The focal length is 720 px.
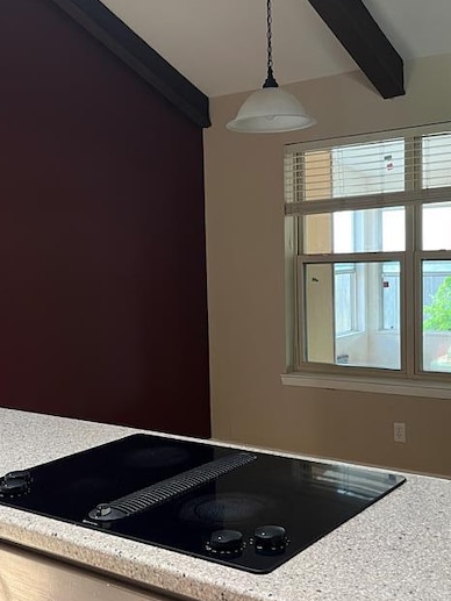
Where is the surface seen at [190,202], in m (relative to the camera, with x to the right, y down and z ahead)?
(-0.23, -0.64, 4.70)

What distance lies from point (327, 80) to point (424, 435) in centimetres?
216

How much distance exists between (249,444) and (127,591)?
12.2 feet

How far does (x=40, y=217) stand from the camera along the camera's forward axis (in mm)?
3671

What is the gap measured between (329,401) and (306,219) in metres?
1.17

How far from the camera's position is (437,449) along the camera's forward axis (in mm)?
4103

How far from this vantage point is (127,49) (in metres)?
4.10

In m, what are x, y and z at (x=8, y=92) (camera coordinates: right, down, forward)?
(-1.07, -1.02, 3.53)

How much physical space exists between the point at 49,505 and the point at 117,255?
291cm

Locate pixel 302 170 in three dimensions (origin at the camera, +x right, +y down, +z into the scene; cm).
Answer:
(49, -82, 455)

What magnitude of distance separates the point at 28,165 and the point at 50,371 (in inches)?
41.8

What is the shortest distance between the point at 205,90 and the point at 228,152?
16.8 inches

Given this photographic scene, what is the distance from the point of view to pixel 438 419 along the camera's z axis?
13.4 feet

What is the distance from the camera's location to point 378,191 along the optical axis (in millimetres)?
4301

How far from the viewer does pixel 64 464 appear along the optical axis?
157 centimetres

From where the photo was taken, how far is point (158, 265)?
444cm

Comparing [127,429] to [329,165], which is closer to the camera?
[127,429]

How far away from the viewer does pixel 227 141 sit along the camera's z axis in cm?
470

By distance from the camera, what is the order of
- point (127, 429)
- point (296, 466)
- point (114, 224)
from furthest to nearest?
1. point (114, 224)
2. point (127, 429)
3. point (296, 466)

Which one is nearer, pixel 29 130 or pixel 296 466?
pixel 296 466

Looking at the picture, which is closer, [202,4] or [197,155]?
[202,4]

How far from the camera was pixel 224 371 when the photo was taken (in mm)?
4862

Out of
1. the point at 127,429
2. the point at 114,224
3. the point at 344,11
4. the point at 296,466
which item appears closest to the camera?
the point at 296,466
